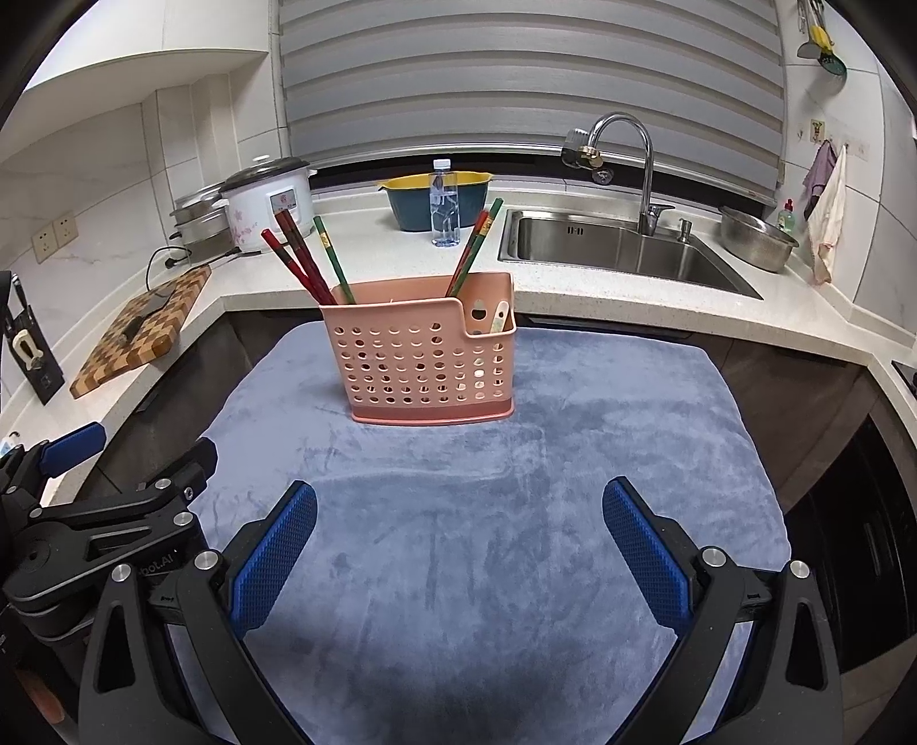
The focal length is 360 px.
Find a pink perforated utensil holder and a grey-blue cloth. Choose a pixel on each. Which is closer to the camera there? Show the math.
Pink perforated utensil holder: at (418, 355), depth: about 33.7 cm
Grey-blue cloth: at (459, 596), depth: about 24.1 cm
Depths: 24.1 < 33.7
Answer: grey-blue cloth
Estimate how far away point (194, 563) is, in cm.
6.3
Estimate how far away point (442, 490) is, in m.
0.318
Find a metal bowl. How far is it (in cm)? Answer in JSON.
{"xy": [746, 236], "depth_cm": 66.2}
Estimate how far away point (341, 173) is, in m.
1.019
